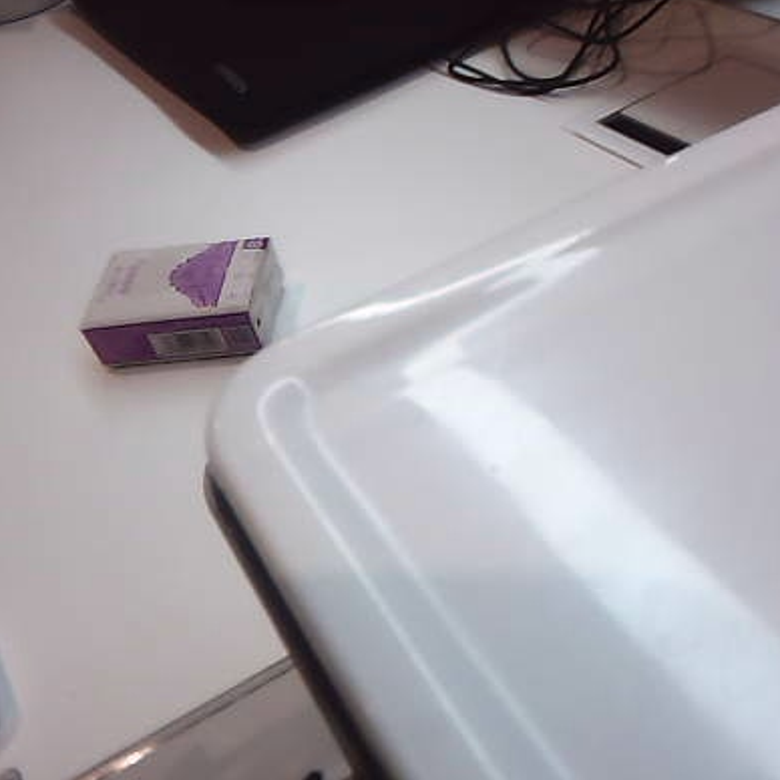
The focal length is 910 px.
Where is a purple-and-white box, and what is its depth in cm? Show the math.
Location: (202, 300)
Opposite edges: (87, 313), (279, 292)
Span in the image = √((279 - 87)² + (313 - 292)²) = 193 px
Actual span ≈ 8.2 cm
Depth = focal length · actual span / span in the image = 910 · 8.2 / 193 = 38.7 cm
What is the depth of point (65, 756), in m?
0.28
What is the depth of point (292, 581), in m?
0.11
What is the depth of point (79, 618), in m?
0.32
